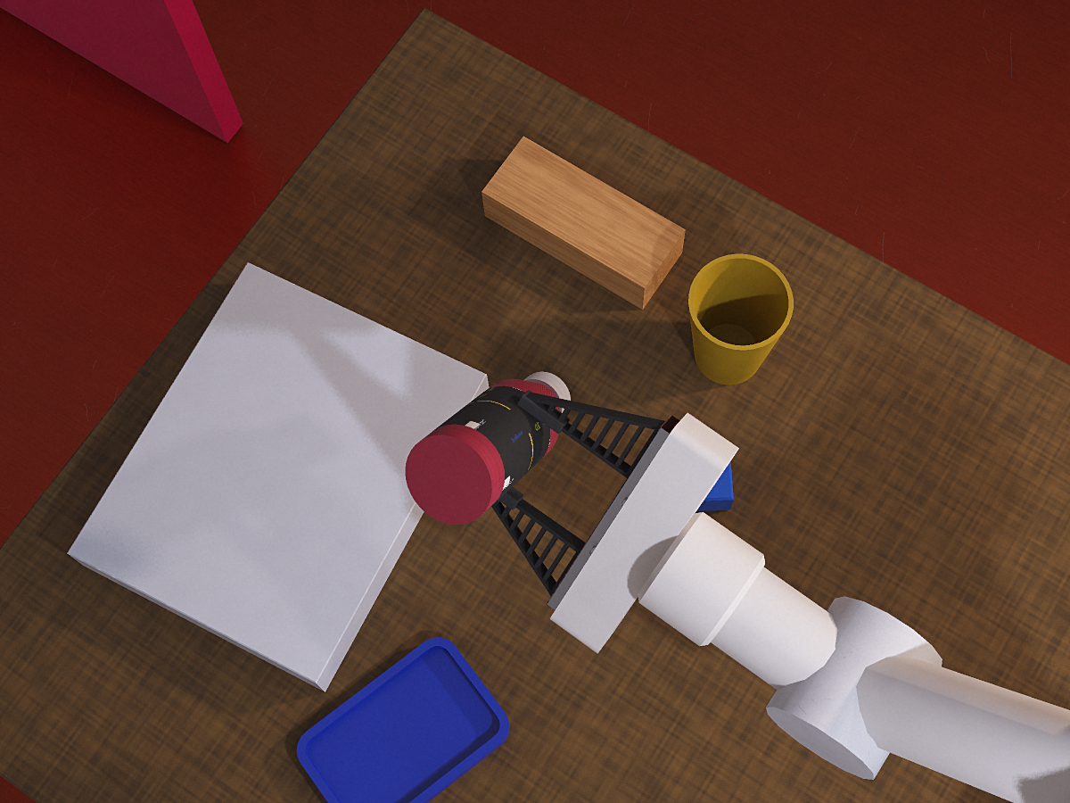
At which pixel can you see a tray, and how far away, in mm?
(406, 732), 944 mm

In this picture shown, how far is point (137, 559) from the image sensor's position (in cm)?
95.4

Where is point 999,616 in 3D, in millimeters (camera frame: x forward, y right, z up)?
(961, 295, -137)

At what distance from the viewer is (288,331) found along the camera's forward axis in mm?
1003

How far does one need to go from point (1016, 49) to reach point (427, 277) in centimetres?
132.1

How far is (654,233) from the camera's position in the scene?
40.06 inches

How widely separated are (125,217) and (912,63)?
1.09 m

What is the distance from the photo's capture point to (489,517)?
0.99 meters

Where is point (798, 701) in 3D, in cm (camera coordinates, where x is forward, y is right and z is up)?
(72.2, 12.6, -14.3)

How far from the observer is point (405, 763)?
3.078 ft

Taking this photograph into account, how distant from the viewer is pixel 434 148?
1.09 m

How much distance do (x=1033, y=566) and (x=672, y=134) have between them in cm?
118.0

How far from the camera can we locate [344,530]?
0.96 meters

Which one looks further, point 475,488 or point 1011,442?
point 1011,442

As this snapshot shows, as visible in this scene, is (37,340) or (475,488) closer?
(475,488)

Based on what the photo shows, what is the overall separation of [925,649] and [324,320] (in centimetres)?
46.4

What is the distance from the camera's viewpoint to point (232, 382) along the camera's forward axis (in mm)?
992

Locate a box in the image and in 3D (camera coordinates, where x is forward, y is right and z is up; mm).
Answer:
(277, 475), at (970, -165, -47)

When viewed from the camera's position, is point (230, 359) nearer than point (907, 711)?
No
